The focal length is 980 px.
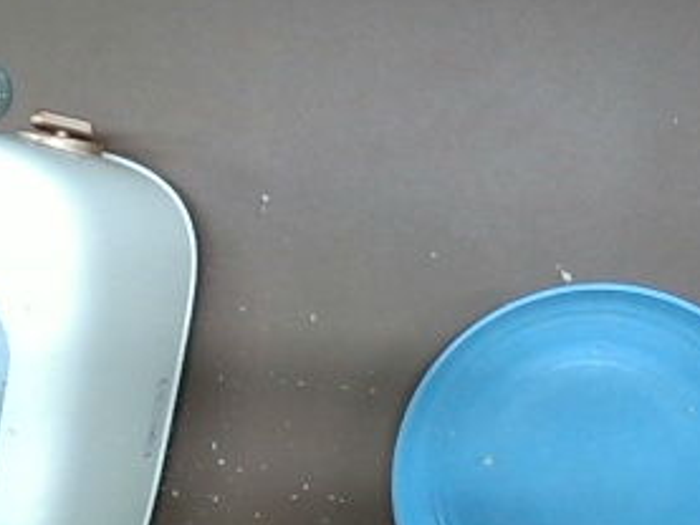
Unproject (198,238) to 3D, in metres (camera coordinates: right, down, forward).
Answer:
(-0.076, -0.012, 0.501)

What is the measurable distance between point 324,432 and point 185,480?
0.253 feet

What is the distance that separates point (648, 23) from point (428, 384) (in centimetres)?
20.6

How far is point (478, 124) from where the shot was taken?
1.602 ft

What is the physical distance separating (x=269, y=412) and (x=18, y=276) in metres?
0.189

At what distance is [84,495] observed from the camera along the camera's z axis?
37.8 cm

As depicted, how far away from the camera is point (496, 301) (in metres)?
0.490

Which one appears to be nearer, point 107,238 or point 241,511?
point 107,238

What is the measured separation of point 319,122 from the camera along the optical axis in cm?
49.5

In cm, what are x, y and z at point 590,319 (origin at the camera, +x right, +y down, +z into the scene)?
(11.7, 2.8, 47.2)

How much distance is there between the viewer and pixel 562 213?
0.486m

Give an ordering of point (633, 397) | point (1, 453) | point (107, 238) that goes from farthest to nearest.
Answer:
point (633, 397) → point (107, 238) → point (1, 453)

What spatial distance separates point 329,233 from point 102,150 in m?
0.117

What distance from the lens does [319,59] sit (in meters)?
0.494

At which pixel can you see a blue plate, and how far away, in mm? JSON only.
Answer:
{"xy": [602, 478], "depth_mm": 481}

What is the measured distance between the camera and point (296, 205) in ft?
1.630

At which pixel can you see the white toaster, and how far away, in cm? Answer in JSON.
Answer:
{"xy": [46, 336], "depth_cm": 34.3}

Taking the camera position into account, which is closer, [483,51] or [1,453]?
[1,453]

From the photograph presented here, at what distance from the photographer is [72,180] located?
14.41 inches
